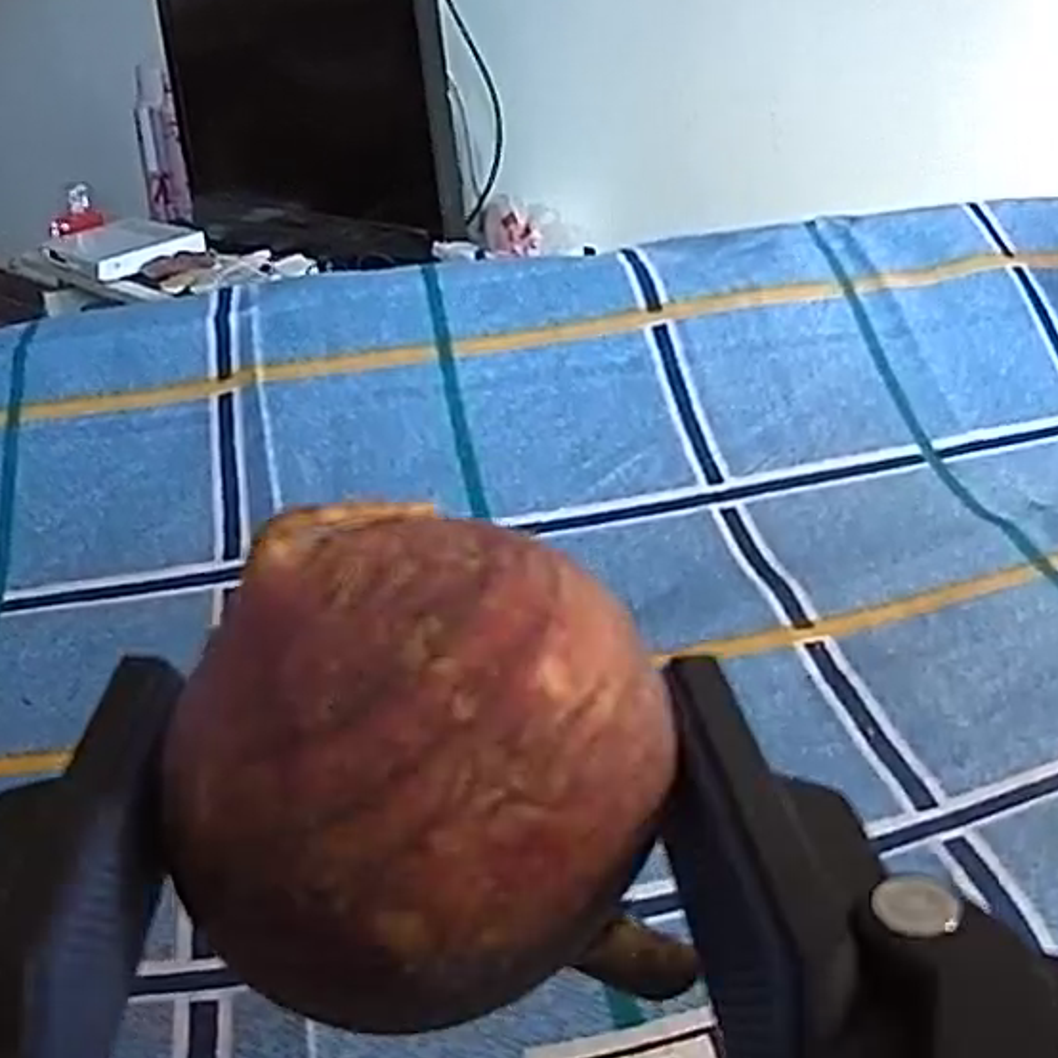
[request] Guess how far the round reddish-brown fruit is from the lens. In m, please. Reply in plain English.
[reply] Its depth is about 0.085 meters.
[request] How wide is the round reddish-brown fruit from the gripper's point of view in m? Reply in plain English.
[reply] About 0.044 meters.
